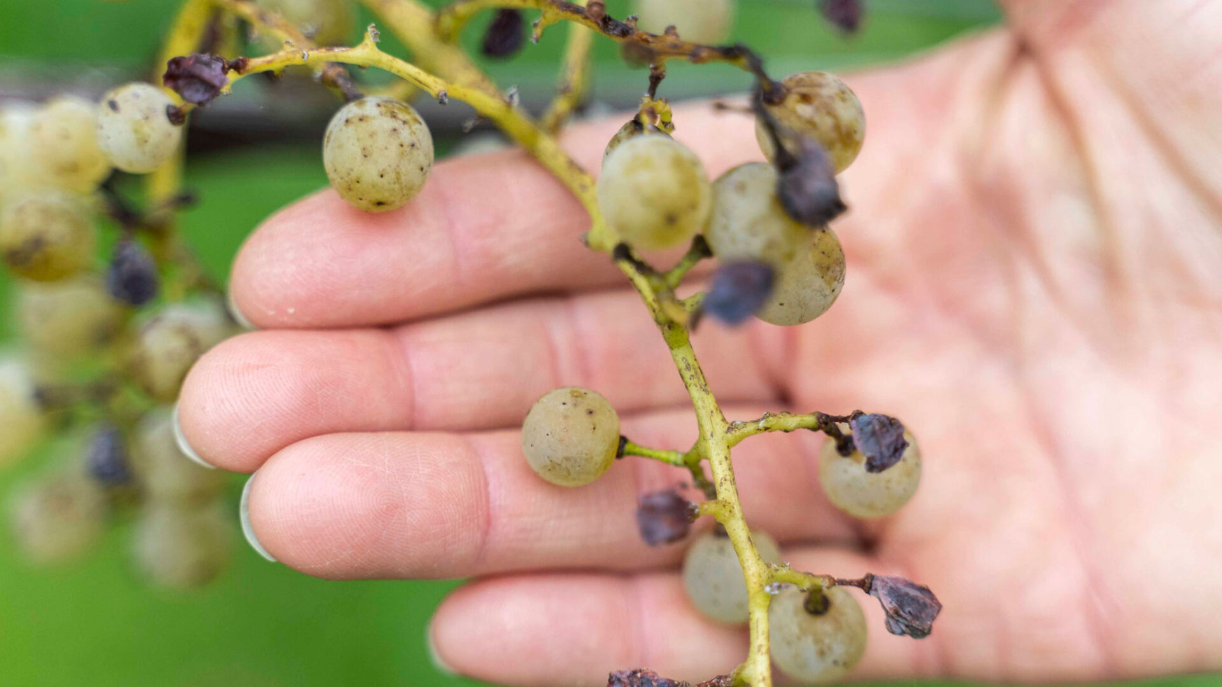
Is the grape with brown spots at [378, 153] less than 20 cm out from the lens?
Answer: Yes
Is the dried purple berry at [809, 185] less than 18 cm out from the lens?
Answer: Yes
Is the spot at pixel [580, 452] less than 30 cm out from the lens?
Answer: Yes
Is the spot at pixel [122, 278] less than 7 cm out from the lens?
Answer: No
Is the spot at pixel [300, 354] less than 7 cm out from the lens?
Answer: No
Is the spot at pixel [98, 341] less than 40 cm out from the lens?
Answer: Yes
